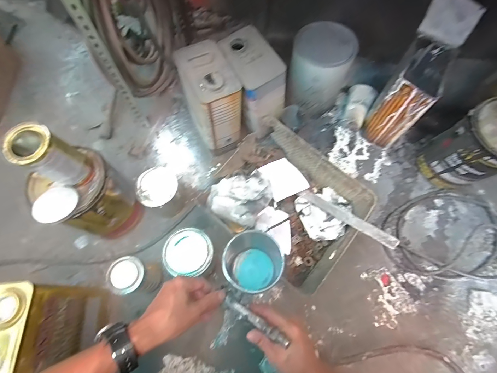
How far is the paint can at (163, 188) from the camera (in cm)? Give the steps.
Endpoints: (162, 166), (162, 216)
True size ≈ 13.1 cm
Size in the image = 216 - 166 = 50 px
Focal length ≈ 250 px
Depth = focal length · true size / size in the image = 250 · 13.1 / 50 = 65.5 cm
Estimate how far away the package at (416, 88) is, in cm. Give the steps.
Endpoints: (442, 45), (377, 146)
True size ≈ 33.9 cm
Size in the image = √((442 - 377)² + (146 - 45)²) = 120 px
Depth = focal length · true size / size in the image = 250 · 33.9 / 120 = 70.6 cm
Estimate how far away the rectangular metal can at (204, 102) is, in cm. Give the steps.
Endpoints: (197, 42), (230, 146)
True size ≈ 28.4 cm
Size in the image = √((230 - 197)² + (146 - 42)²) = 109 px
Depth = focal length · true size / size in the image = 250 · 28.4 / 109 = 65.1 cm
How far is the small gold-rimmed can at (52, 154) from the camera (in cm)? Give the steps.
Endpoints: (5, 134), (91, 172)
True size ≈ 17.1 cm
Size in the image = √((91 - 5)² + (172 - 134)²) = 94 px
Depth = focal length · true size / size in the image = 250 · 17.1 / 94 = 45.5 cm
